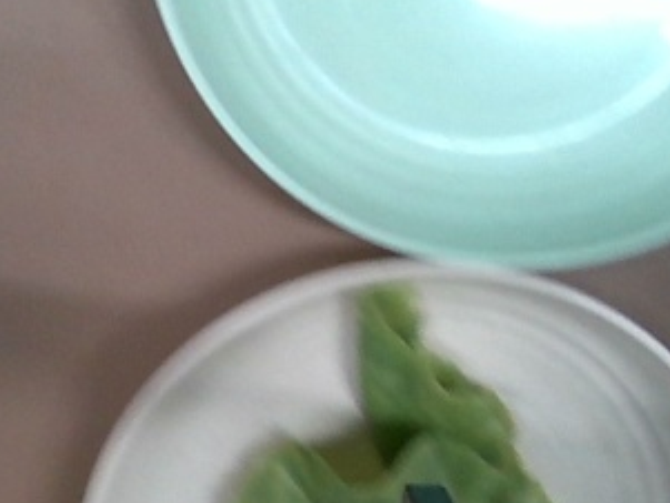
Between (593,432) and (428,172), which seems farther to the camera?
(593,432)

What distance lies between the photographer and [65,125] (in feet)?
0.80

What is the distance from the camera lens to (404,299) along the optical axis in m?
0.25

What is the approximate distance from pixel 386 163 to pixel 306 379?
0.224 ft

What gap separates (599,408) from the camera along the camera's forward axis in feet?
0.87

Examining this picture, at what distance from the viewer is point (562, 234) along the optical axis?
0.25m

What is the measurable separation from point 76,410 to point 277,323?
7.2 cm

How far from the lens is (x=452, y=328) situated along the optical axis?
258mm

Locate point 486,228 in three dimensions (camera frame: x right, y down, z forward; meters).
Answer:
(0.041, -0.007, 0.247)

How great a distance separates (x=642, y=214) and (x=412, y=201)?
61 mm

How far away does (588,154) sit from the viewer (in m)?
0.25

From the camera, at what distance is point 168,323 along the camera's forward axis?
26.2 centimetres

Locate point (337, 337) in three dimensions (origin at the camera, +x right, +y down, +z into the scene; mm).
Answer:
(0, 25, 256)

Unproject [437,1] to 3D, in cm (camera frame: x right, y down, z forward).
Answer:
(2.8, -7.0, 24.2)

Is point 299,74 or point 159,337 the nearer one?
point 299,74

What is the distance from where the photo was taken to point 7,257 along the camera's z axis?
0.826 feet

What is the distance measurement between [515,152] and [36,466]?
175 millimetres

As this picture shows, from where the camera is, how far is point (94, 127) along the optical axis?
24.6 cm

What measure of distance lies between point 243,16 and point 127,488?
0.14 metres

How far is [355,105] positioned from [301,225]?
40 mm

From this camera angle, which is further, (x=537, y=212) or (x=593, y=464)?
(x=593, y=464)
